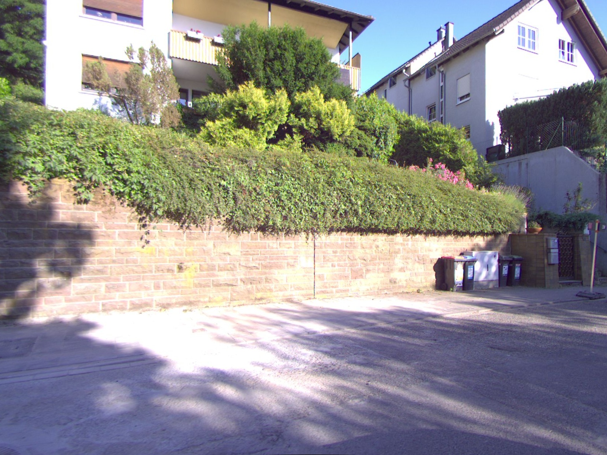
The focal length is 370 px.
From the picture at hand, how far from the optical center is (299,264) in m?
8.47

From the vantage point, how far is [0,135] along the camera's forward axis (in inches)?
232

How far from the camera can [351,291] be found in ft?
30.0

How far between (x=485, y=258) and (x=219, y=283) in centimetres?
790

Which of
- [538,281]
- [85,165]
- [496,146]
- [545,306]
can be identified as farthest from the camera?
[496,146]

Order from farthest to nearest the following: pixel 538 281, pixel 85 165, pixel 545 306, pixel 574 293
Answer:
1. pixel 538 281
2. pixel 574 293
3. pixel 545 306
4. pixel 85 165

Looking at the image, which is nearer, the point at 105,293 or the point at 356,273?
the point at 105,293

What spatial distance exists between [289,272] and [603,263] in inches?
485

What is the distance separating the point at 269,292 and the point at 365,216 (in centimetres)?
285

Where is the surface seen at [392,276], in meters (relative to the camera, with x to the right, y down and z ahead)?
(2.35, 1.24, 9.76)

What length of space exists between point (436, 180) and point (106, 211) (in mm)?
8596

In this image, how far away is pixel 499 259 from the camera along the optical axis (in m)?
11.1

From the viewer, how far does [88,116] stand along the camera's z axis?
6.87 m

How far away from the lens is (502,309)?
24.6ft

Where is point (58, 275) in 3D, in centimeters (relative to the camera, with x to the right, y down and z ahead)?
(-404, 76, 629)

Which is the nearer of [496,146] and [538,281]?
[538,281]

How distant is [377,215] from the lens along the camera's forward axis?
920 centimetres

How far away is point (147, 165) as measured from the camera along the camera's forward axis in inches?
272

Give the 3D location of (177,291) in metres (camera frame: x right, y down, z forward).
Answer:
(-2.40, 1.17, 7.19)

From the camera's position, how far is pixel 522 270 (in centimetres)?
1165

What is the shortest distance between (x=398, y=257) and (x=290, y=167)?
3.81 meters

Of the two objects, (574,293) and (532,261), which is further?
(532,261)

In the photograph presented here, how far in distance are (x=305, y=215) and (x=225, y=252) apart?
1928mm
